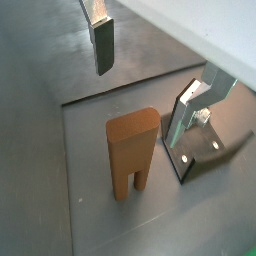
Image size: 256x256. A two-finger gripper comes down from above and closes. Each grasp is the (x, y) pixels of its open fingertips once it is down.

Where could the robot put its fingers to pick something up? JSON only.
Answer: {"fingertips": [[99, 155], [162, 130]]}

